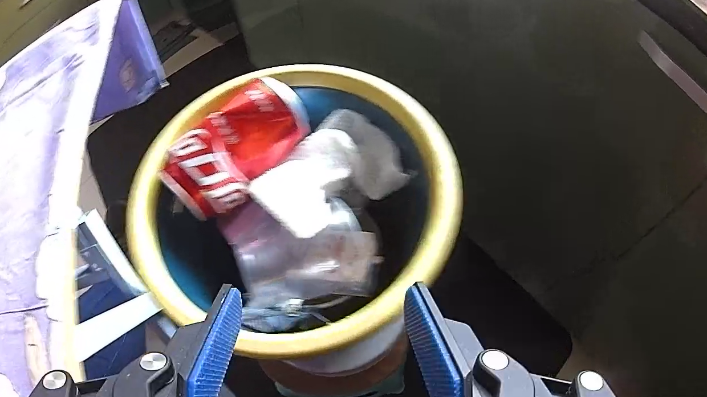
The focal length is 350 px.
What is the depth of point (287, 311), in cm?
26.5
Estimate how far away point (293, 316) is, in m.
0.27
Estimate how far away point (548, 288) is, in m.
0.63
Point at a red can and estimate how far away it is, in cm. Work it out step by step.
Pixel: (212, 164)
Edges: (181, 199), (294, 91)
Size in pixels = sqrt((294 - 181)^2 + (199 - 91)^2) = 156 px
Real size ≈ 11.5 cm
Depth = focal length * real size / size in pixels = 350 * 11.5 / 156 = 25.8 cm
